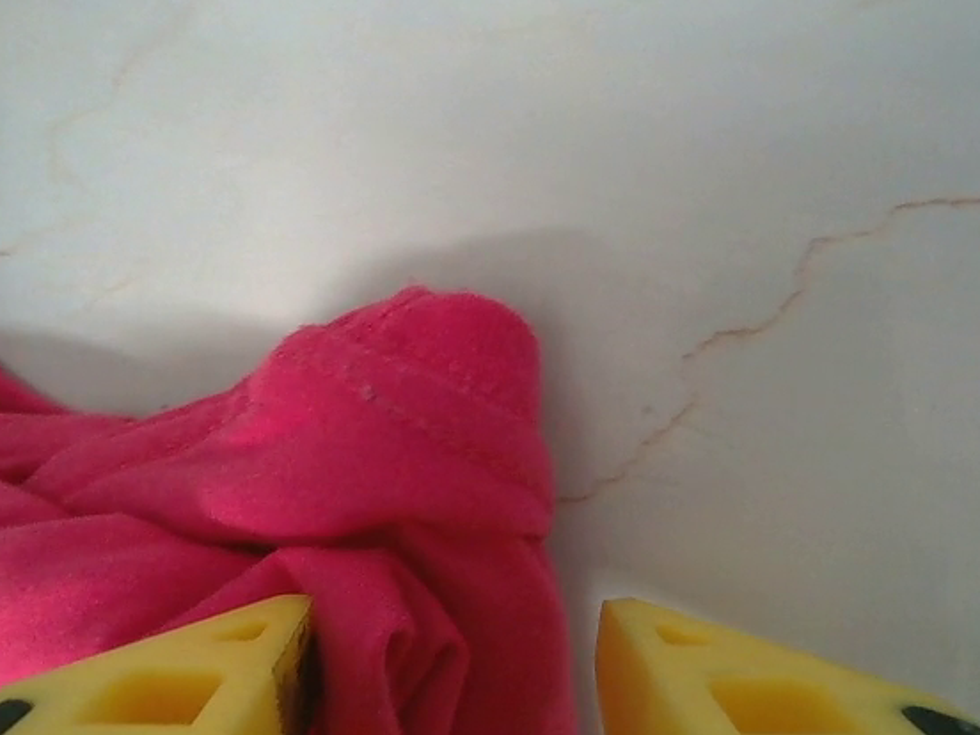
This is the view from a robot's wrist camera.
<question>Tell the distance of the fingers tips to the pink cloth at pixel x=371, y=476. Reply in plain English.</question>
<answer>Measured at the fingertips, my distance to the pink cloth at pixel x=371, y=476 is 1.0 inches.</answer>
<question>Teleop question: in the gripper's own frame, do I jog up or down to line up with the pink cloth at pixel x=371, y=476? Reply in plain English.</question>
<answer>To aim directly at the pink cloth at pixel x=371, y=476, the end effector must shift, in its own frame, up.</answer>
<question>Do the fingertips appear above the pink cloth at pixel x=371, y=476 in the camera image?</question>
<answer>No.</answer>
